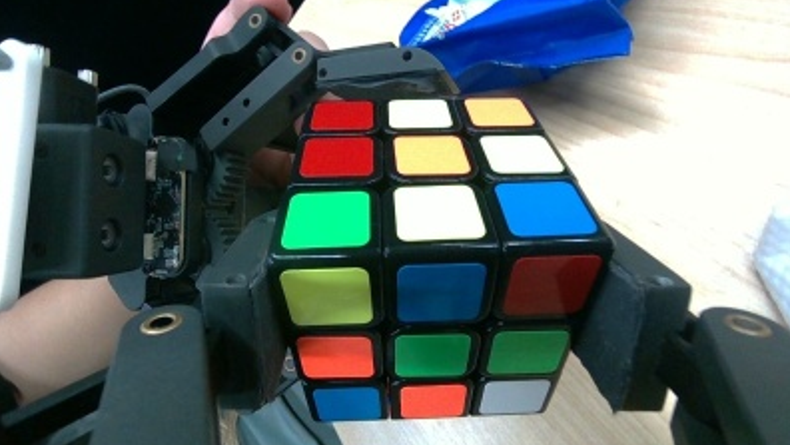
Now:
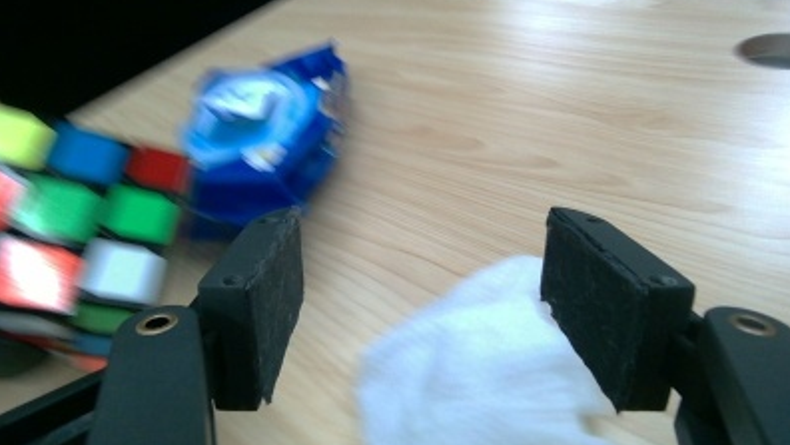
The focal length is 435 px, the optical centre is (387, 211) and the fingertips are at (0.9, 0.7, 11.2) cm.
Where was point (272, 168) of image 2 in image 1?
out of view
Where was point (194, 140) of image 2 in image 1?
out of view
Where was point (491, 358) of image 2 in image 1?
out of view
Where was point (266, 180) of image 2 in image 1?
[586, 2]
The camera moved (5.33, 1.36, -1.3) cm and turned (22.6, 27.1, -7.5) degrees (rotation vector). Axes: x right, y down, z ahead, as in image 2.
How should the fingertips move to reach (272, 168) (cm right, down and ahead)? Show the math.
In image 1: out of view, so can't triangulate
Depth by eye ≈ 22.5 cm
Right of the camera = (x - centre x) × depth / focal length = (272 - 387) × 22.5 / 435 = -5.9 cm
Down from the camera = (y - centre y) × depth / focal length = (168 - 211) × 22.5 / 435 = -2.2 cm
Offset = (right, down, depth) - fingertips = (-5.9, -2.2, 22.5) - (0.9, 0.7, 11.2) = (-6.8, -2.9, 11.3) cm
If I closed now, would that point be between the fingertips? no
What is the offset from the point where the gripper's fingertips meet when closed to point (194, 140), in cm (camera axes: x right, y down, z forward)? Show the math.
In image 1: out of view, so can't triangulate
Depth by eye ≈ 27.7 cm
Right of the camera = (x - centre x) × depth / focal length = (194 - 387) × 27.7 / 435 = -12.3 cm
Down from the camera = (y - centre y) × depth / focal length = (140 - 211) × 27.7 / 435 = -4.5 cm
Offset = (right, down, depth) - fingertips = (-12.3, -4.5, 27.7) - (0.9, 0.7, 11.2) = (-13.2, -5.2, 16.5) cm
If I closed now, would that point be between the fingertips? no
